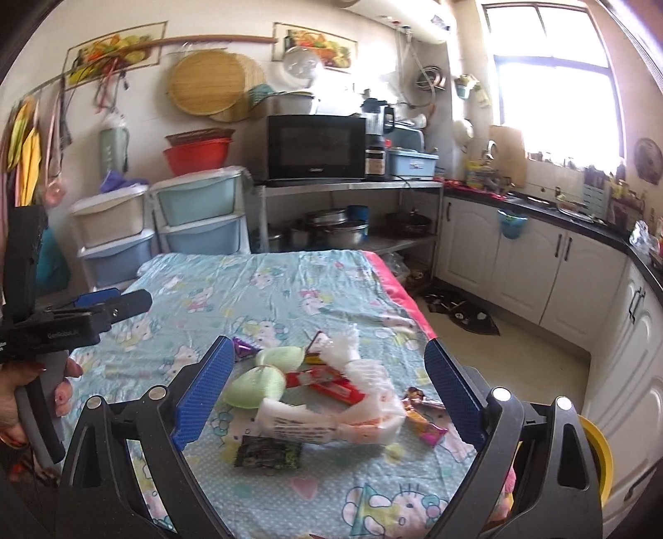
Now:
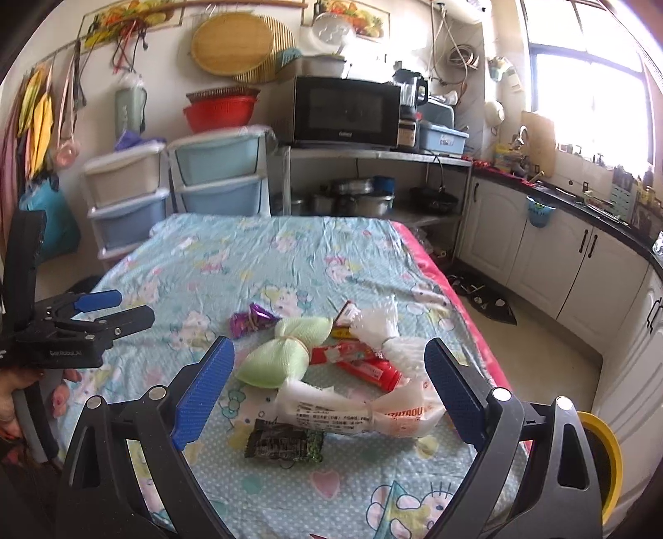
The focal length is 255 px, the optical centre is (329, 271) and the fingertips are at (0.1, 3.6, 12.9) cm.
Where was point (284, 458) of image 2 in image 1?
[267, 466]
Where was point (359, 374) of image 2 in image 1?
[330, 393]
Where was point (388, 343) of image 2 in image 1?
[348, 365]
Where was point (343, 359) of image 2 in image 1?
[314, 382]
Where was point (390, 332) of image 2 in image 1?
[351, 356]
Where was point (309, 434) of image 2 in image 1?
[288, 445]
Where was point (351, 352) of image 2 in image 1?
[320, 375]
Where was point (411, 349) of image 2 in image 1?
[364, 369]
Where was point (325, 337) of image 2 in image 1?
[298, 363]
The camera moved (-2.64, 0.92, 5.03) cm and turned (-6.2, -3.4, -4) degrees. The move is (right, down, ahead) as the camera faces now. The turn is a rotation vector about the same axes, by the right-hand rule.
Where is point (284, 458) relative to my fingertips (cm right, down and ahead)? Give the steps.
Match in image 1: (267, 466)
Lens distortion: too large to triangulate
Depth ~ 19.3 cm
Right of the camera ~ -4.3 cm
Down from the camera ~ 17.9 cm
From the fingertips = (right, down, depth) - fingertips = (-4.3, 17.9, 19.3) - (0.1, 3.6, 12.9) = (-4.4, 14.3, 6.4) cm
Would the fingertips close on that exact spot? no
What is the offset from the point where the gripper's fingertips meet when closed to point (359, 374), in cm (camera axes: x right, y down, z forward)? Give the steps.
Match in image 1: (330, 393)
Lens distortion: too large to triangulate
Depth ~ 29.5 cm
Right of the camera ~ 3.8 cm
Down from the camera ~ 12.6 cm
From the fingertips = (right, down, depth) - fingertips = (3.8, 12.6, 29.5) - (0.1, 3.6, 12.9) = (3.7, 9.0, 16.6) cm
Would the fingertips close on that exact spot? no
